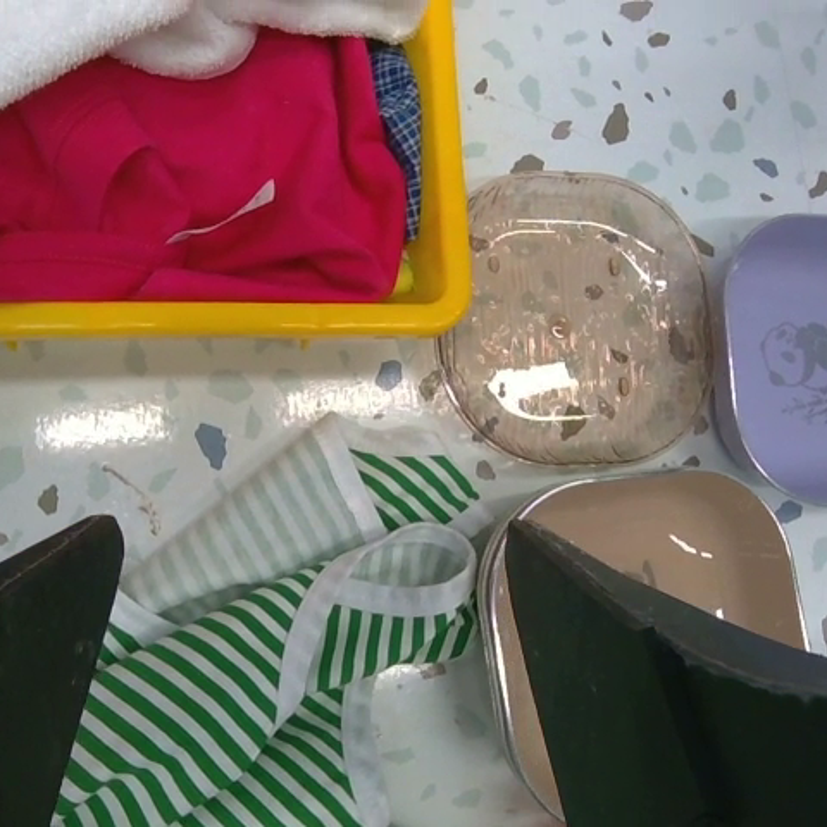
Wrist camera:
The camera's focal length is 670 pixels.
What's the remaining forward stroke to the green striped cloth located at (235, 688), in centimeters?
1.1 cm

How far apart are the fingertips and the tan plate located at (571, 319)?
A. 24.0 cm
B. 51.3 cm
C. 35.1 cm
A

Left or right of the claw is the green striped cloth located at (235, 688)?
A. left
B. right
A

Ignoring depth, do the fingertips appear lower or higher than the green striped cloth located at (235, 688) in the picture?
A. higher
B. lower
A

